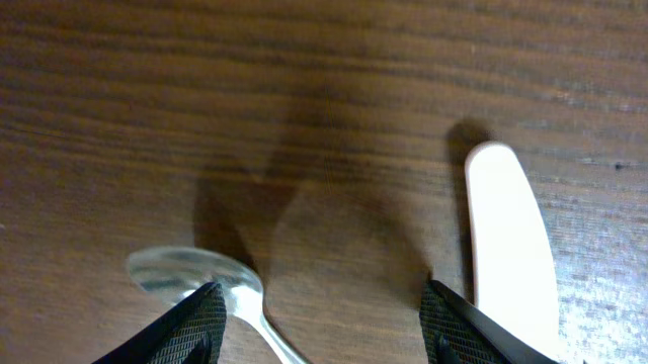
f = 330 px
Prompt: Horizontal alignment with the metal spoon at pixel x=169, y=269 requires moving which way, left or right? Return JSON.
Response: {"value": "left"}

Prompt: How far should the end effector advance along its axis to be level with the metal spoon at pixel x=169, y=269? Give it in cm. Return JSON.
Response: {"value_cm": 0.9}

